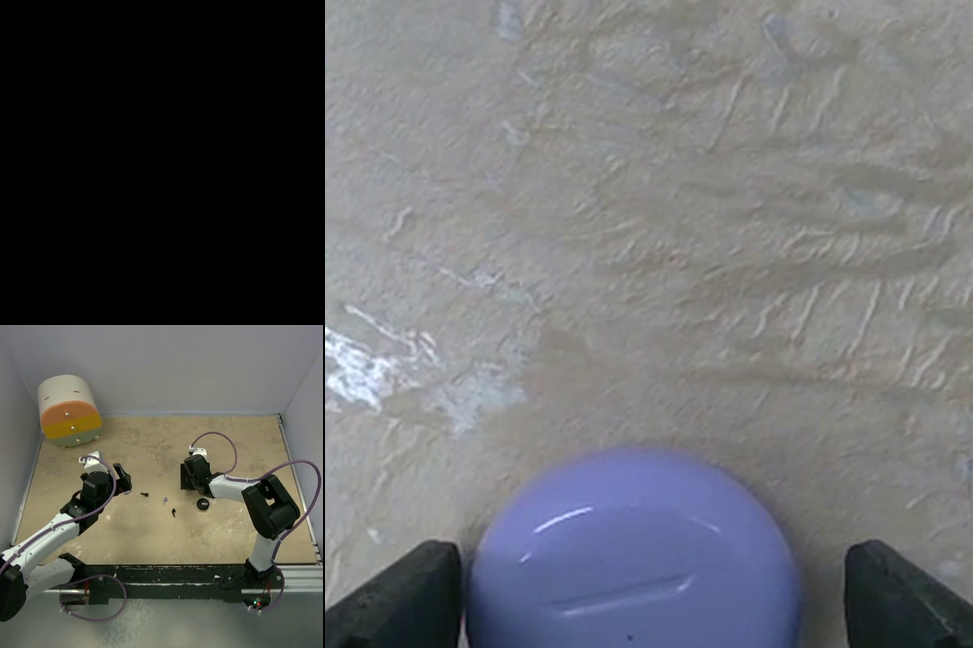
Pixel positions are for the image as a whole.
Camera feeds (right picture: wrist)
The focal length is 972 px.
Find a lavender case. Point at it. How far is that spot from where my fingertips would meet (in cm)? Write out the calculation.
Where the fingertips would meet: at (651, 564), depth ~ 15.0 cm
Lavender case: at (631, 624), depth ~ 13.3 cm
Forward = object depth - fingertip depth = 13.3 - 15.0 = -1.7 cm
Right of the fingertips ~ -0.3 cm
Down from the fingertips ~ 0.7 cm
Straight-line distance = sqrt(forward**2 + right**2 + down**2) = sqrt((-1.7)**2 + (-0.3)**2 + 0.7**2) = 1.9 cm
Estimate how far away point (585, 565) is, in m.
0.133
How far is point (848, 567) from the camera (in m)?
0.154
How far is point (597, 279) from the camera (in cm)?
14.9
